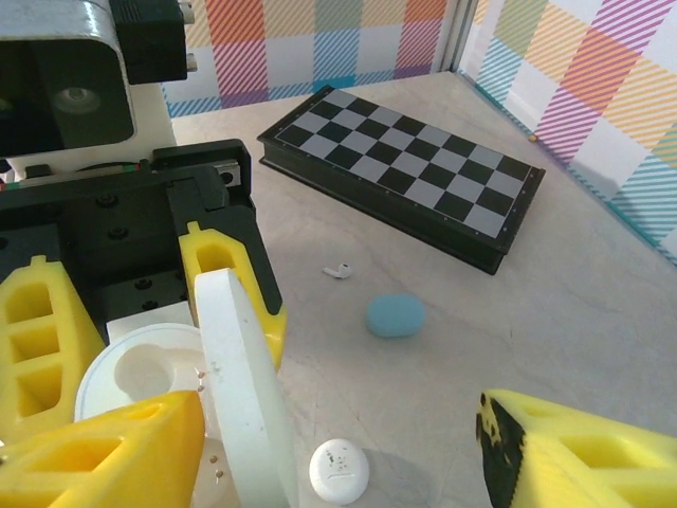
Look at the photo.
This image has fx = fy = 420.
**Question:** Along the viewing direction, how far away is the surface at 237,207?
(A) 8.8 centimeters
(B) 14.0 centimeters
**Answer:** (B)

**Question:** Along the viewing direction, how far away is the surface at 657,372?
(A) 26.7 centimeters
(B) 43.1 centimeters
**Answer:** (B)

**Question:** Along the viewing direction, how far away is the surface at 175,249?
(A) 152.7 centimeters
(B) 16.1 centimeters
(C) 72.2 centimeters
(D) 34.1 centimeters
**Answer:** (B)

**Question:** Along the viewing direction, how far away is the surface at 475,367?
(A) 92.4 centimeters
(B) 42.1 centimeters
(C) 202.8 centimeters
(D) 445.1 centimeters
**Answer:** (B)

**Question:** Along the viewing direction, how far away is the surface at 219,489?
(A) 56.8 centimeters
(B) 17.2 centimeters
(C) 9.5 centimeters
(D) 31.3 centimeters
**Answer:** (C)

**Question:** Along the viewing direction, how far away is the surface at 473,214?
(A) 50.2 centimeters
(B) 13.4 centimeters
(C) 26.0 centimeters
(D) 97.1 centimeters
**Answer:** (A)

